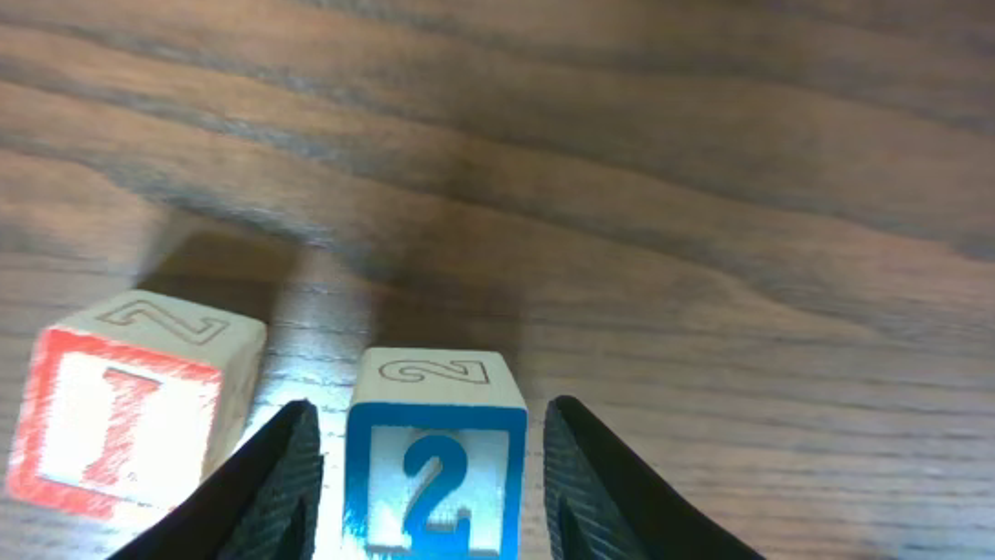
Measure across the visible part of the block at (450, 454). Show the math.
Real size ≈ 2.9 cm
Edges: (346, 452), (523, 456)
Apparent size = √((523 - 346)² + (456 - 452)²) = 177 px
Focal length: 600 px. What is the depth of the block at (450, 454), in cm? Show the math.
Distance from the camera = focal length · real size / apparent size = 600 · 2.9 / 177 = 9.8 cm
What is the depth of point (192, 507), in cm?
6.4
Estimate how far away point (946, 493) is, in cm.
13.2
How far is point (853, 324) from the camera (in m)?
0.129
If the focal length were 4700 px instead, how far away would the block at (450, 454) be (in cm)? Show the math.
Distance from the camera = focal length · real size / apparent size = 4700 · 2.9 / 177 = 77.0 cm
